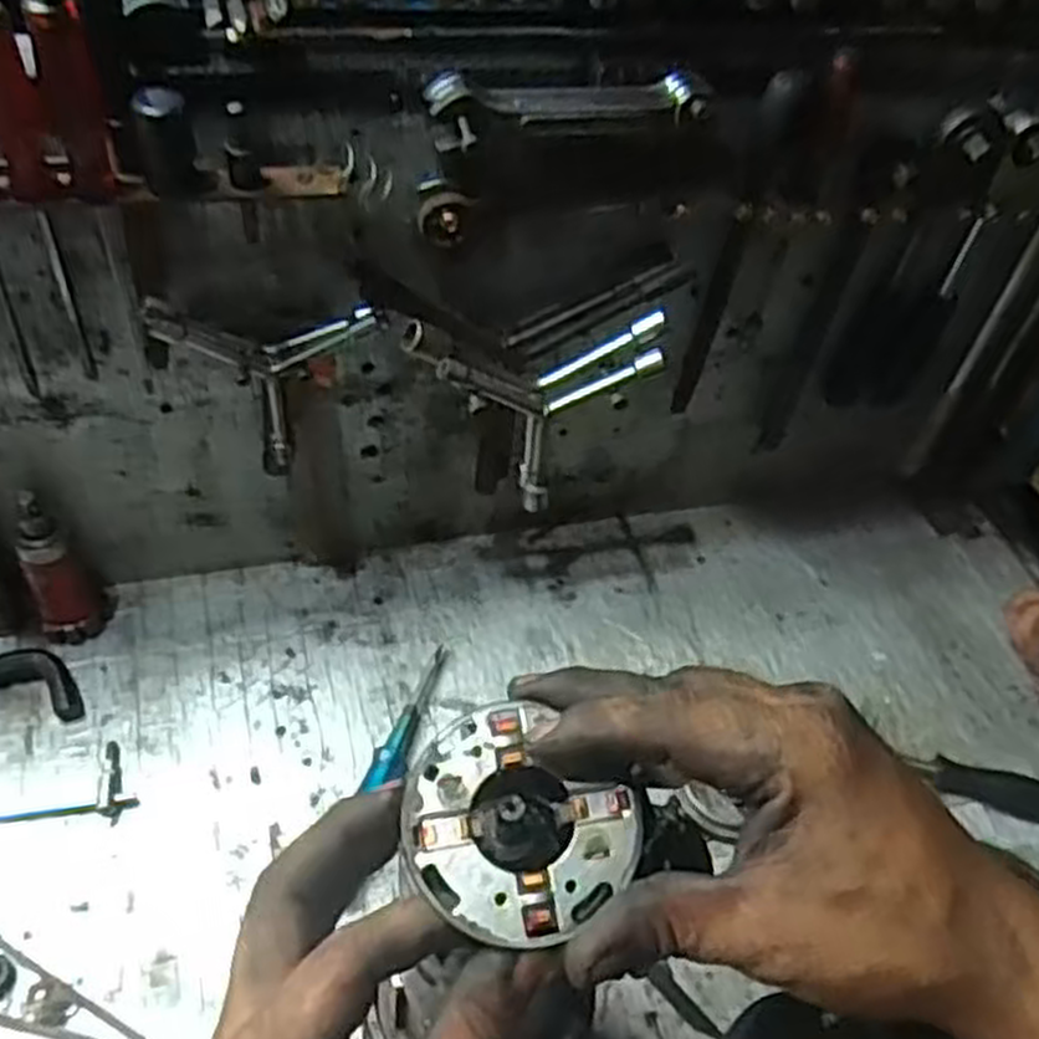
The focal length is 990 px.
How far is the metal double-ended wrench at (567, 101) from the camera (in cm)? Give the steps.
Edge pixels: (422, 97), (710, 97)
True size parallel to the image plane ≈ 15.3 cm
Size in pixels = 710 − 422 = 288 px
Depth = focal length × true size / size in pixels = 990 × 15.3 / 288 = 52.6 cm
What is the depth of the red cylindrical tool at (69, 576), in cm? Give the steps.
Edge pixels: (30, 490), (83, 642)
True size parallel to the image plane ≈ 11.0 cm
Size in pixels = √((83 − 30)² + (642 − 490)²) = 161 px
Depth = focal length × true size / size in pixels = 990 × 11.0 / 161 = 67.6 cm
